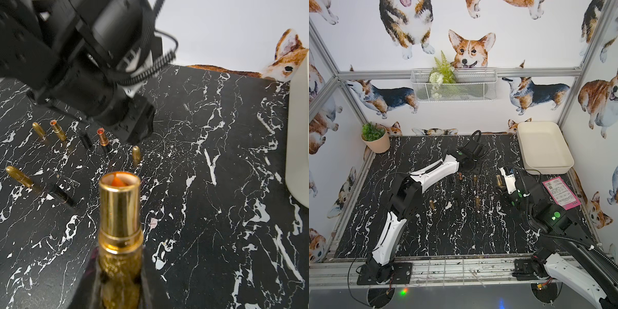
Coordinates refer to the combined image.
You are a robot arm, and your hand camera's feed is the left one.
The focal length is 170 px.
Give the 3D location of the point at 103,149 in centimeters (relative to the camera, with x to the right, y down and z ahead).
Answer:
(-12.1, -1.2, 39.3)

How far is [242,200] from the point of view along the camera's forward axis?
35.3cm

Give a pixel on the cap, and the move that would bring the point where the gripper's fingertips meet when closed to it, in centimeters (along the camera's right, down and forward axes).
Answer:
(135,155), offset (-2.7, -4.9, 28.3)

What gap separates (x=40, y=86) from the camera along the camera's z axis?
125 mm

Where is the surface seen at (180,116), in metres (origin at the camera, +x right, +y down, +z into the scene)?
(0.061, -0.088, 0.457)

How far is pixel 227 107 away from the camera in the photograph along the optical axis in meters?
0.472

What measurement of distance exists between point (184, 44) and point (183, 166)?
36.9cm

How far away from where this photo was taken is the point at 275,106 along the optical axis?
0.471 metres

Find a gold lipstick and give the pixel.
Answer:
(118,211)

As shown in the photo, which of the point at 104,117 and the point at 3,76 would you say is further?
the point at 104,117

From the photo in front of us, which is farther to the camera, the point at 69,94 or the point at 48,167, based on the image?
the point at 48,167

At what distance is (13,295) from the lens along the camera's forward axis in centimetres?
25.4

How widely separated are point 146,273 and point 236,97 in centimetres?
50.0

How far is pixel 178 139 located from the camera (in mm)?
422

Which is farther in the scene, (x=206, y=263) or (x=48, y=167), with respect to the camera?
(x=48, y=167)

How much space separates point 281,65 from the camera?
51.6cm

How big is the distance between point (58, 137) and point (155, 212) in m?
0.290

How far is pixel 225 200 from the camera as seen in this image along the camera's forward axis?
353mm

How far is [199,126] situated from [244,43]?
251 mm
